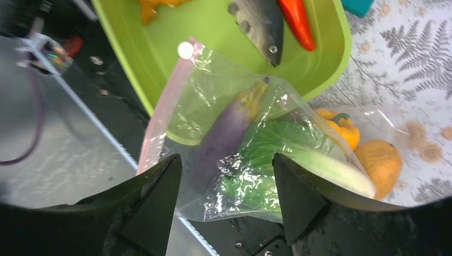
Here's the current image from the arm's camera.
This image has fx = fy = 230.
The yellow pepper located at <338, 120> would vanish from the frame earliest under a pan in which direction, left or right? left
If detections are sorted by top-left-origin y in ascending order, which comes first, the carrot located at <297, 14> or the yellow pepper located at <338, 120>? the carrot
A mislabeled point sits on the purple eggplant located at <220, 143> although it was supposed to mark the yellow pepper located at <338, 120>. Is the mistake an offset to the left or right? left
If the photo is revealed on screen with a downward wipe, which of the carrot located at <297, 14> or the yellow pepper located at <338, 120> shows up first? the carrot
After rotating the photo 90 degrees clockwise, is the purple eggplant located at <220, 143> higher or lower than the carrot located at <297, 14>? higher
